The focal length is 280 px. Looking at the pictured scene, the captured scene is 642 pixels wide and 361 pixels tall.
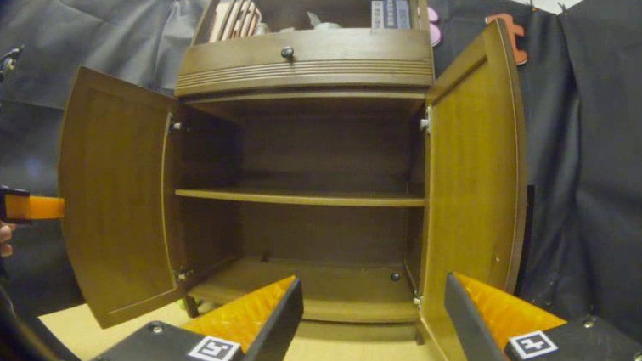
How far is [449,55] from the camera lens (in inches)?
33.40

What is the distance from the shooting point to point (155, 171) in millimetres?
473

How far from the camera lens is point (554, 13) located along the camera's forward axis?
779mm

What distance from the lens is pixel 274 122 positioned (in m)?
0.810

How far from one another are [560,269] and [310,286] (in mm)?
987

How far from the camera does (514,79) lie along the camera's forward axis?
168 millimetres

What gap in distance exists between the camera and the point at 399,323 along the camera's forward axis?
547 millimetres

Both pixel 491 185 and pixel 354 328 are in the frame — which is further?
pixel 354 328

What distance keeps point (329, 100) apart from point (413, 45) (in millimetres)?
210

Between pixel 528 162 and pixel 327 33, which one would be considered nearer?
pixel 327 33

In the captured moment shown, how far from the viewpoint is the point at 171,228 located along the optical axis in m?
0.522

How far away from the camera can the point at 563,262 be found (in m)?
0.727

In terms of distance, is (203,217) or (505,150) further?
(203,217)

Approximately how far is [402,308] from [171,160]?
610 mm

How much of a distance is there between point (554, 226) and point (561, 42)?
97.8 centimetres

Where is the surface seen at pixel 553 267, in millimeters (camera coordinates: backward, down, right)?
(-744, 423, 902)

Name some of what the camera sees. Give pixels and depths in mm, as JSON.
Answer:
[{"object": "small dark knob", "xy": [287, 53], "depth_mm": 472}]

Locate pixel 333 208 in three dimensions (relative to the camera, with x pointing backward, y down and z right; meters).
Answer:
(-0.821, 0.097, 0.036)
